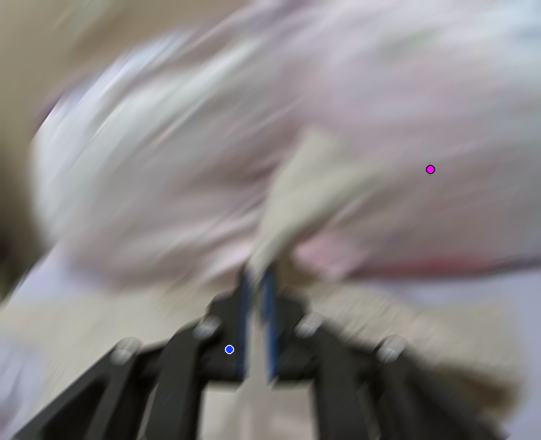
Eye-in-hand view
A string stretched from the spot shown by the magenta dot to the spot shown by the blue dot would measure 27 centimetres.
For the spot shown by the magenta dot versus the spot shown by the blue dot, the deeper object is the spot shown by the magenta dot.
